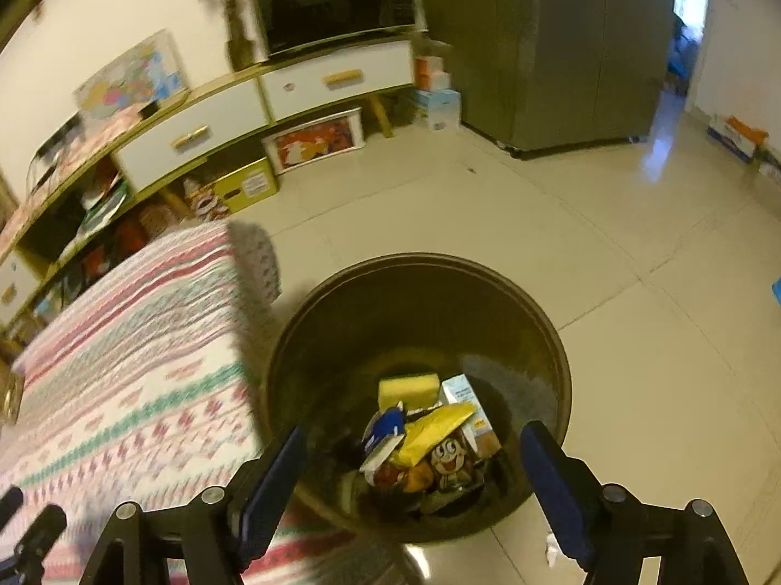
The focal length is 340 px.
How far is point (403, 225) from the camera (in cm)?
77.2
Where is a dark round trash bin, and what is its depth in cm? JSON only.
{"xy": [324, 326], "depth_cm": 32.4}
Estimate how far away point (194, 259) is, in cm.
31.9
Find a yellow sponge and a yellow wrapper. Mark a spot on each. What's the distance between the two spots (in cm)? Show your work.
Yellow sponge: at (408, 388), depth ≈ 47.2 cm
Yellow wrapper: at (433, 433), depth ≈ 41.4 cm
Gap across the image ≈ 5.9 cm
Depth gap = 47.2 - 41.4 = 5.8 cm
Straight-line distance = sqrt(gap across the image^2 + depth gap^2) = sqrt(5.9^2 + 5.8^2) = 8.3 cm
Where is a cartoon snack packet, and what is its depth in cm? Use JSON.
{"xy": [449, 459], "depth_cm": 41.3}
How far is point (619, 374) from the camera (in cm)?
53.6
